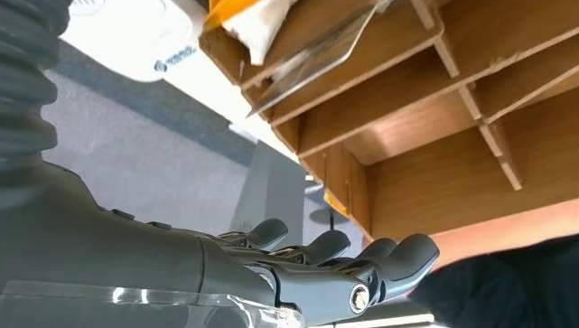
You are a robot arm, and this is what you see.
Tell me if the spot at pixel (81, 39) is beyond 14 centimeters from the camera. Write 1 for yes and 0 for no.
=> 1
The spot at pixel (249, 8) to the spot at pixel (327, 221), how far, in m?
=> about 2.859 meters
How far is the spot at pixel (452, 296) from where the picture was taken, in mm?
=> about 565 millimeters
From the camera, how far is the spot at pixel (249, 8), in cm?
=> about 19.1 centimeters
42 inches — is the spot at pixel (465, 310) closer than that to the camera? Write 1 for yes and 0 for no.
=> 1
